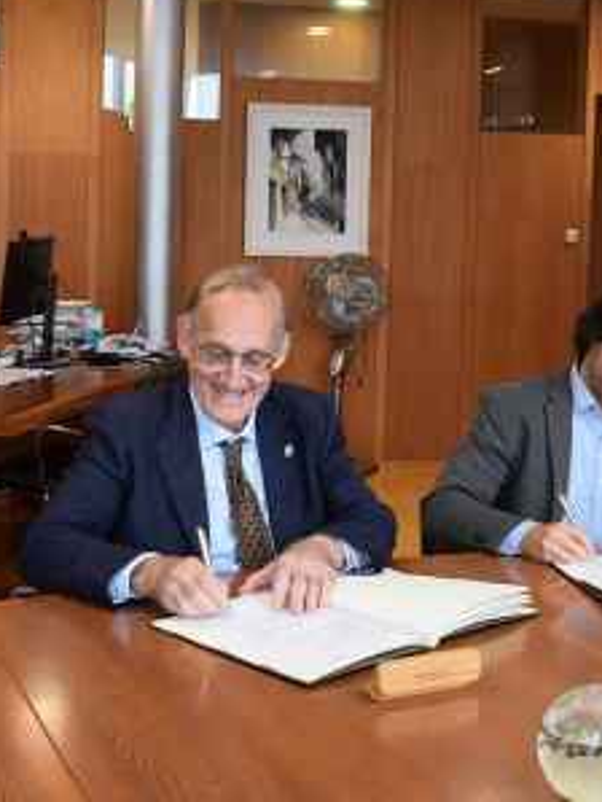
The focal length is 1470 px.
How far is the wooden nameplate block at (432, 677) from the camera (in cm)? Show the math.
Edges: (366, 688), (483, 665)
Physical size ≈ 15.8 cm
Size in the image = √((483 - 366)² + (688 - 665)²) = 119 px
Distance from the camera = focal length · physical size / size in the image = 1470 · 15.8 / 119 = 195.2 cm
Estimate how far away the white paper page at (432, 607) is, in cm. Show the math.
Edges: (331, 591), (533, 615)
Physical size ≈ 31.6 cm
Size in the image = √((533 - 331)² + (615 - 591)²) = 203 px
Distance from the camera = focal length · physical size / size in the image = 1470 · 31.6 / 203 = 228.8 cm
